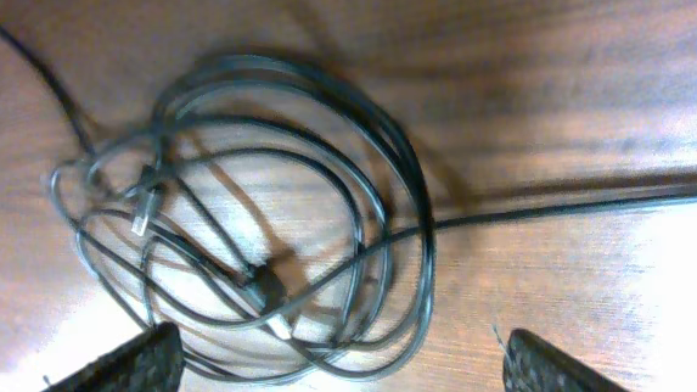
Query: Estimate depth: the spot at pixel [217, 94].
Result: 5.1 inches
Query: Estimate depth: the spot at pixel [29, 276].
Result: 11.0 inches
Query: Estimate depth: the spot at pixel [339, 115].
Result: 4.5 inches
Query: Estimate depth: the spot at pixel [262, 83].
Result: 4.7 inches
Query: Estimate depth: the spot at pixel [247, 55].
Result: 4.6 inches
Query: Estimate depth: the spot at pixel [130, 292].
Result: 8.9 inches
